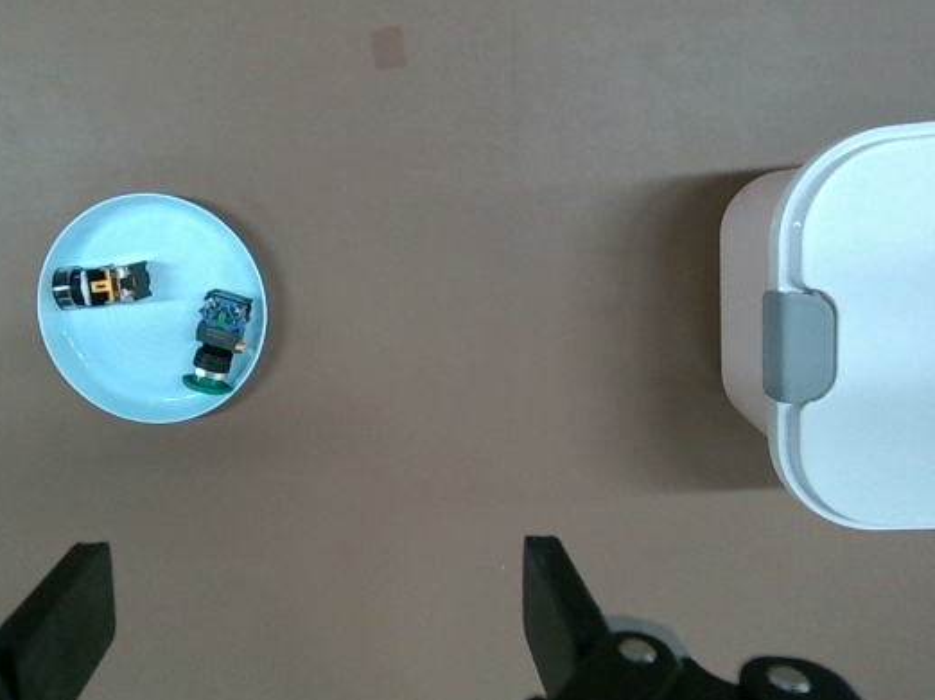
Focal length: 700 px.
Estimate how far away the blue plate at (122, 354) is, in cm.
56.5
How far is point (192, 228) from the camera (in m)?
0.56
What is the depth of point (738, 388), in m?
0.51
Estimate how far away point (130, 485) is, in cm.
59.3
